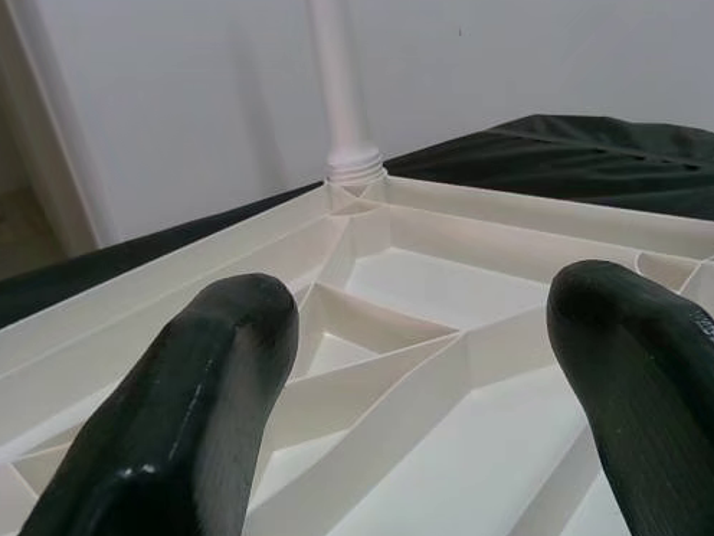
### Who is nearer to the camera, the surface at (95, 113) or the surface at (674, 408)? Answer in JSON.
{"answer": "surface at (674, 408)"}

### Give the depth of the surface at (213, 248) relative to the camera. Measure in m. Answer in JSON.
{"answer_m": 0.372}

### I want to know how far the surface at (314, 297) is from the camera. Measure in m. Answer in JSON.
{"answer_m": 0.329}

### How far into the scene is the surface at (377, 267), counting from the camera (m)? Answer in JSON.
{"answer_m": 0.418}

